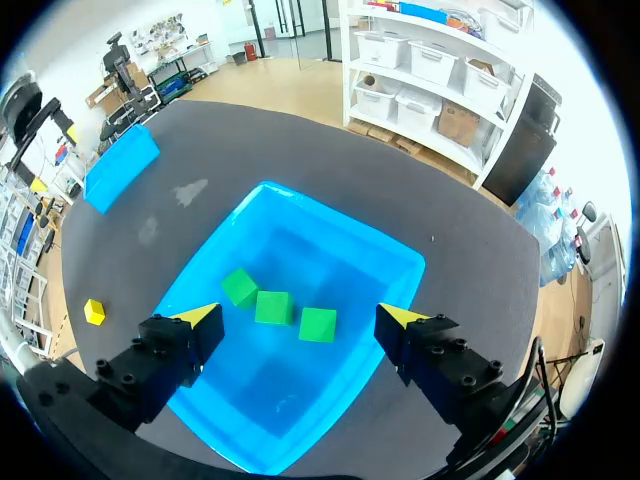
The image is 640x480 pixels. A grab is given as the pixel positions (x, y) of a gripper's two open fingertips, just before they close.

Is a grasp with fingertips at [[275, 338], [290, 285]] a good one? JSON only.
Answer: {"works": true}

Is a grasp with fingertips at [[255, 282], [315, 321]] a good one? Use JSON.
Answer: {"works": false, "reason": "blocked"}

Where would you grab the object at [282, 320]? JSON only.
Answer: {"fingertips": [[277, 339], [280, 284]]}

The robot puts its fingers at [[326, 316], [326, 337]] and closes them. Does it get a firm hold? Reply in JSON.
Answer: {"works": false, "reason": "too_narrow"}

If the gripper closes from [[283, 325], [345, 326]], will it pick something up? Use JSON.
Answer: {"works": false, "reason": "blocked"}

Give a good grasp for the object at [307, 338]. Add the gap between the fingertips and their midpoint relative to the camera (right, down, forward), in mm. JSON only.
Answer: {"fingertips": [[318, 358], [320, 295]], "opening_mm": 63, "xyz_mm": [11, 89, 188]}

